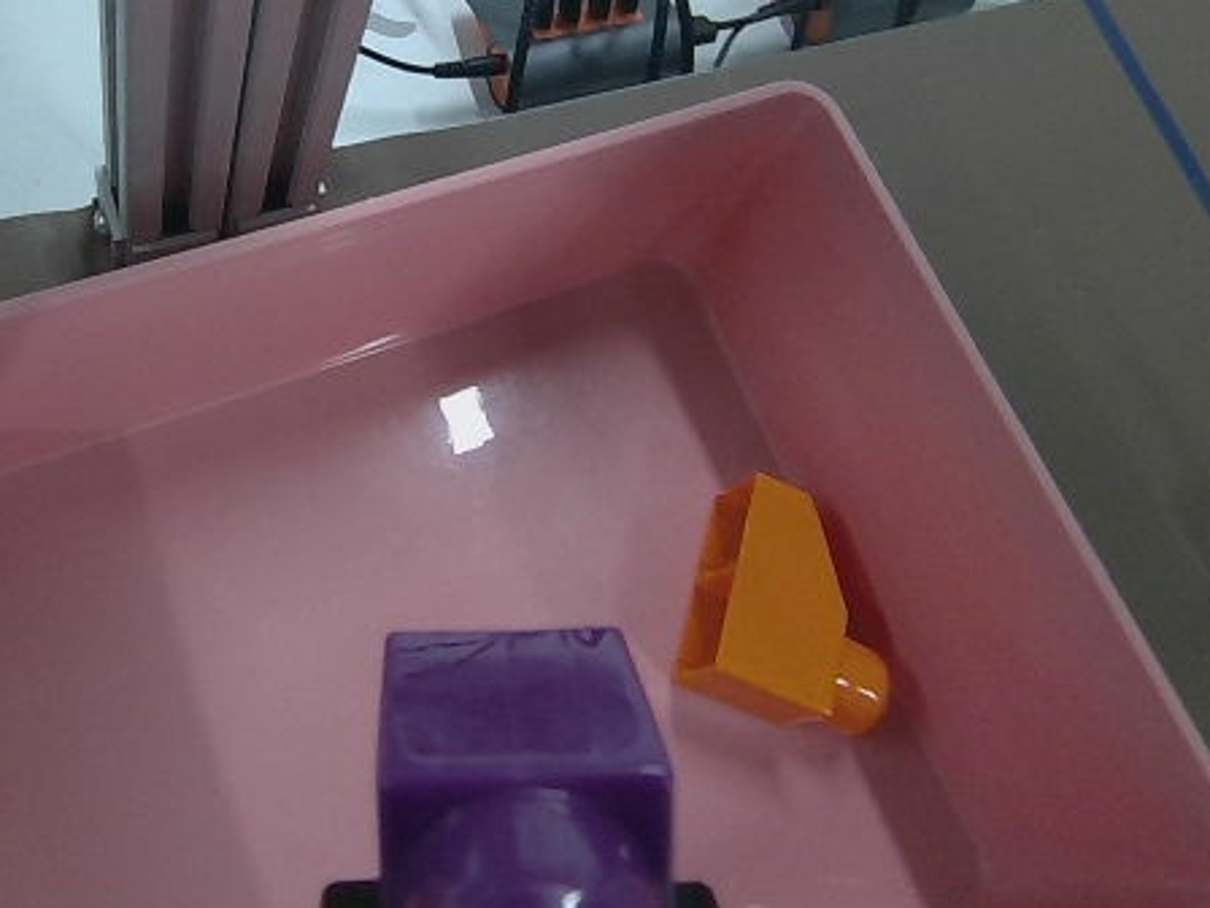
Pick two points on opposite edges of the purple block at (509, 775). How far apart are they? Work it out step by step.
Actual size ≈ 3.4 cm
Endpoints: (379, 775), (671, 775)
Size in the image = 671 - 379 = 292 px
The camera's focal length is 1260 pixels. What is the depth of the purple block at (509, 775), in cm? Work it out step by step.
Distance from the camera = focal length · actual size / size in the image = 1260 · 3.4 / 292 = 14.7 cm
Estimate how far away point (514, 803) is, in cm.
14.1
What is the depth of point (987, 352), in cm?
46.4
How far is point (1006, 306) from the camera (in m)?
0.47
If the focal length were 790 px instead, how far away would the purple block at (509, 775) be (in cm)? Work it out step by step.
Distance from the camera = focal length · actual size / size in the image = 790 · 3.4 / 292 = 9.2 cm
